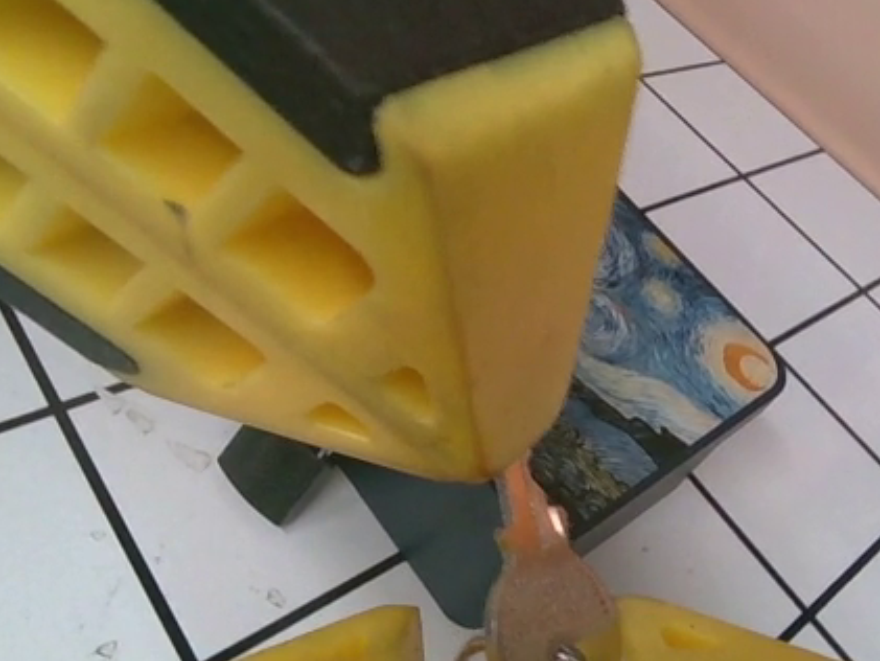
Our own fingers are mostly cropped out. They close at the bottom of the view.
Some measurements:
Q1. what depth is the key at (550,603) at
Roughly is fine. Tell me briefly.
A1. Around 10 cm.

